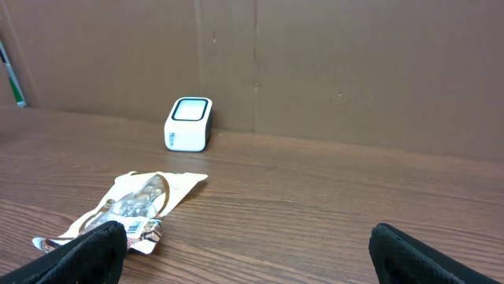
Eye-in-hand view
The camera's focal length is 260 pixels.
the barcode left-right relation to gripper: left
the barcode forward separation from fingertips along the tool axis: 160 mm
